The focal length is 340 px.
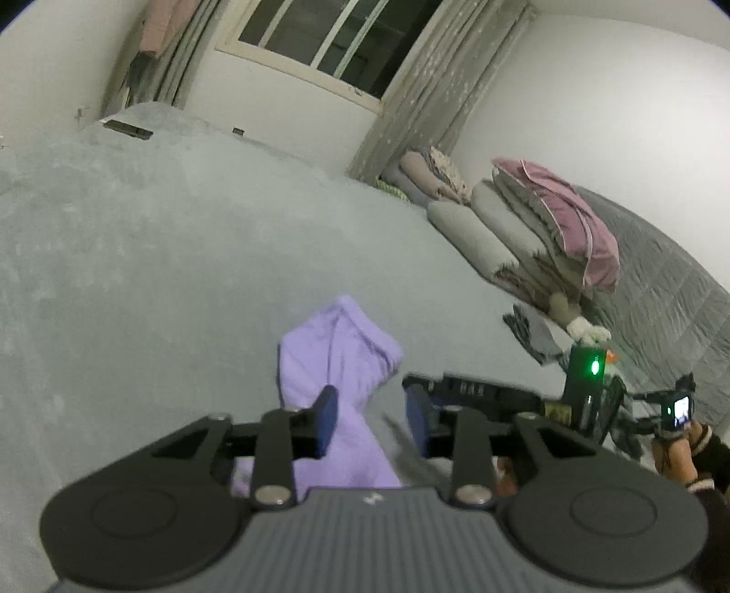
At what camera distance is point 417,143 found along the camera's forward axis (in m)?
2.545

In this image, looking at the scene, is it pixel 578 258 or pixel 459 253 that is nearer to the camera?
pixel 578 258

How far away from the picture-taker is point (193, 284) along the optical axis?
1.218 feet

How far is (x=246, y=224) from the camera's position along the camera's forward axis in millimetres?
577

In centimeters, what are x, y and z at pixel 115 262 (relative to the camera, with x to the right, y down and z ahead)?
(-31.1, -6.1, 31.6)

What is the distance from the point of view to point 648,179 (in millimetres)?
1298

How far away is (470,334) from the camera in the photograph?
26.65 inches

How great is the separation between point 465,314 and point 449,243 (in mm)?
676

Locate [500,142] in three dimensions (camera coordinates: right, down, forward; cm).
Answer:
(97.6, -132.9, 227.0)

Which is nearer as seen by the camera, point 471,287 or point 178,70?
point 471,287

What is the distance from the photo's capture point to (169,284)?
346mm

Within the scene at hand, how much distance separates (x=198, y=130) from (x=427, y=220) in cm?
111.3

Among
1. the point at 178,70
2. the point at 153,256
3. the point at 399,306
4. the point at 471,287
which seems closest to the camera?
the point at 153,256

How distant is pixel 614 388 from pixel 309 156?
8.413 ft

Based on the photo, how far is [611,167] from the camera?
1.502 metres

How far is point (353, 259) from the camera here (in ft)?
2.277

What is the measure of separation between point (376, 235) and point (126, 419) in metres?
0.799

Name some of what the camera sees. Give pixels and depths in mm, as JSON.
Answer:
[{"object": "pink pillow", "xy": [570, 214], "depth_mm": 1073}, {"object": "purple pants", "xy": [337, 356], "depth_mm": 389}]
